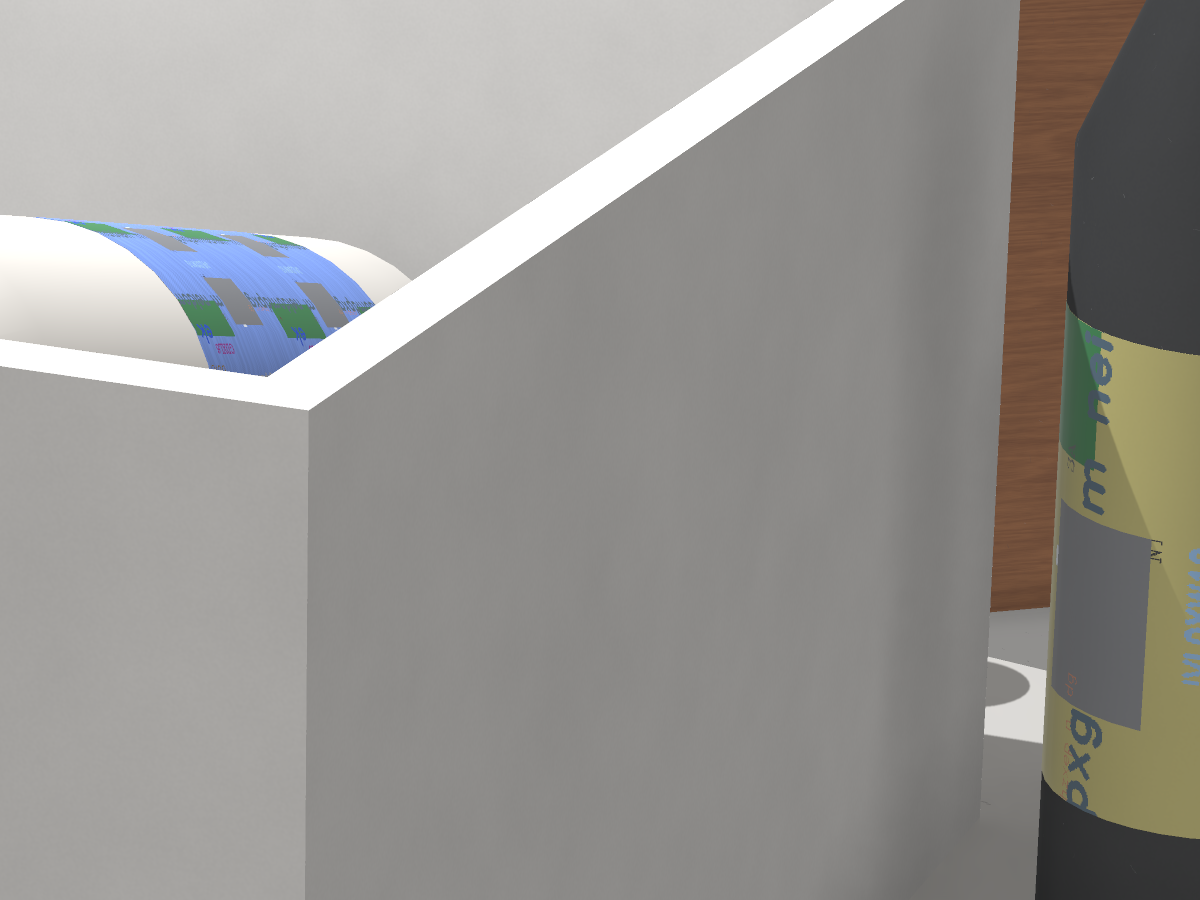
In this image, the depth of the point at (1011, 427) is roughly 417 centimetres.
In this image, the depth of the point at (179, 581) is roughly 90 centimetres.
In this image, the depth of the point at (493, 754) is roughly 99 centimetres.
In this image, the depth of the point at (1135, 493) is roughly 118 centimetres.
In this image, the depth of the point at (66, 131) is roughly 133 centimetres.
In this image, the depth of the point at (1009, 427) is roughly 416 centimetres.
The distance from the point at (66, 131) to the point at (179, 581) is 44 centimetres.
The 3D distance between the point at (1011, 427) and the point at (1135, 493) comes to 299 centimetres.
